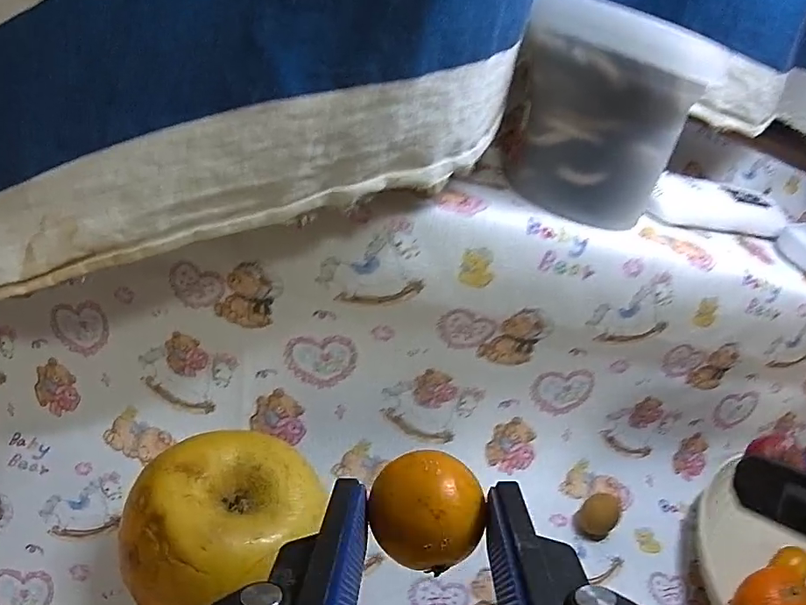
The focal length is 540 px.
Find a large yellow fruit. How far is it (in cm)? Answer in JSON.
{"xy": [218, 535], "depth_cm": 16.7}
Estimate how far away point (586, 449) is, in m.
0.32
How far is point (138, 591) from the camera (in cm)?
16.7
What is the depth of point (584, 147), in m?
0.23
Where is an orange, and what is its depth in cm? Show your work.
Pixel: (428, 510)
Opposite edges: (396, 458), (458, 562)
Size in pixels = sqrt((458 - 396)^2 + (562 - 458)^2) = 121 px
Real size ≈ 2.8 cm
Depth = focal length * real size / size in pixels = 540 * 2.8 / 121 = 12.5 cm
